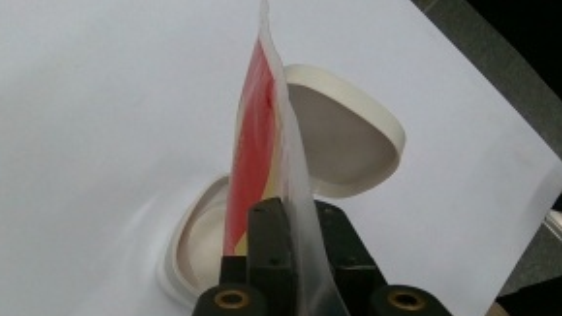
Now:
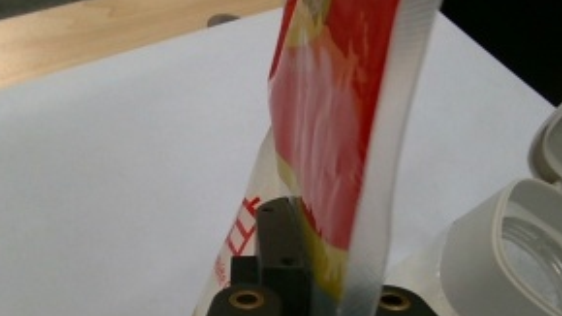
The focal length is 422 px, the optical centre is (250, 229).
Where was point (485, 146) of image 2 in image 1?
[310, 62]
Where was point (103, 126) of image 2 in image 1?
out of view
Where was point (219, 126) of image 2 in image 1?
[12, 96]
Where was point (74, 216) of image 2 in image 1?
out of view
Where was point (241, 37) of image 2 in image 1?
out of view
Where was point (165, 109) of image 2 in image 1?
out of view
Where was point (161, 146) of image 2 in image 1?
out of view
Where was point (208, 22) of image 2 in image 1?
out of view
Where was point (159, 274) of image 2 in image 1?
out of view
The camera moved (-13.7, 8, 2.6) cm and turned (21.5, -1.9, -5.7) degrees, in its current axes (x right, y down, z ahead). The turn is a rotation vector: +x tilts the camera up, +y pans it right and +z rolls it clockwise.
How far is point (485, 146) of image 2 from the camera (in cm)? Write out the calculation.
Same point in image 1: (310, 62)
Lens distortion: small
With the camera's turn undone = (310, 62) rotated by (-21.5, 1.9, 5.7) degrees = (328, 235)
Shift in x = 328 − 485 = -157 px
Pixels from centre = 328 − 250 = 78 px
Depth = (focal length × move right − pixels from centre × move ahead) / shift = (422 × (-13.7) − 78 × 2.6) / (-157) = (-5781.4 − 202.8) / (-157) = -5984.2 / (-157) = 38.1 cm
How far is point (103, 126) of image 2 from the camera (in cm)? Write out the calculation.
Same point in image 1: out of view, so can't triangulate
Depth ≈ 27.4 cm
